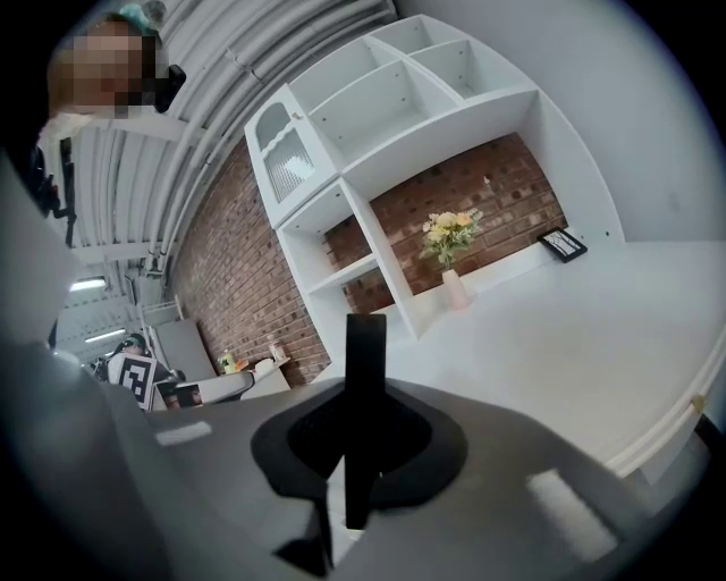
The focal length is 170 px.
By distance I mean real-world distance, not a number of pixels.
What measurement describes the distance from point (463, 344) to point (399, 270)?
0.332m

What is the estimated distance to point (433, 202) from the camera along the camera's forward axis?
24.50 inches

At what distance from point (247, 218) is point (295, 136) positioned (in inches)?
31.80

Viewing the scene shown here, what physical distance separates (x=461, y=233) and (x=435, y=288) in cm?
24.0

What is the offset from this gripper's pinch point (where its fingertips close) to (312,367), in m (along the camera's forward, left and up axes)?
(0.891, 0.303, -0.425)

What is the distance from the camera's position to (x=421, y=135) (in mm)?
360

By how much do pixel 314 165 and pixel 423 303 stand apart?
1.954 feet

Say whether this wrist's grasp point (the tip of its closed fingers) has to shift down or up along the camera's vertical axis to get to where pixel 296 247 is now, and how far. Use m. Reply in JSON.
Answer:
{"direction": "up", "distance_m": 0.204}

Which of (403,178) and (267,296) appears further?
(267,296)

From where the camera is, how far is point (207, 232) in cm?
127.8

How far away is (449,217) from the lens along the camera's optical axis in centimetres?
44.8

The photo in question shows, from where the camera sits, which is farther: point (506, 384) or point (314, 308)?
point (314, 308)

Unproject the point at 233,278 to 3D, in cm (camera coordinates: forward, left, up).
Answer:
(117.8, 102.9, 9.7)

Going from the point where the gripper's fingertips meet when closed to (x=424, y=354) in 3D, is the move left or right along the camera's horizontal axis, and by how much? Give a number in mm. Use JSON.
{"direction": "right", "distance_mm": 141}

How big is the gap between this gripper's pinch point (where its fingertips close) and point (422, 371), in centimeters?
23.9

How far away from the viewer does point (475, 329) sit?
1.092 feet

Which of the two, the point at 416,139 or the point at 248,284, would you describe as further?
the point at 248,284

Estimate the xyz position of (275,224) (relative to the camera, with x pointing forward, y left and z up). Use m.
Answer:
(0.525, 0.296, 0.227)

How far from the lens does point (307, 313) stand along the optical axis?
37.04 inches

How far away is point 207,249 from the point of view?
51.56 inches

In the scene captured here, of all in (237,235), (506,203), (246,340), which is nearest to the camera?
(506,203)

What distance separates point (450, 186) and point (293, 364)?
52.30 inches

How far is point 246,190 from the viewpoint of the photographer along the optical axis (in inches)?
39.28

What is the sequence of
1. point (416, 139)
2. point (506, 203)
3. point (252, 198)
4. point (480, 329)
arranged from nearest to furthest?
point (480, 329)
point (416, 139)
point (506, 203)
point (252, 198)

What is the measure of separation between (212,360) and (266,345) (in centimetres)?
133.7

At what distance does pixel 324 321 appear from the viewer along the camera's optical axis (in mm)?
554

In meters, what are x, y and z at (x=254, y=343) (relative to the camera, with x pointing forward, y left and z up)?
(1.190, 0.846, -0.414)
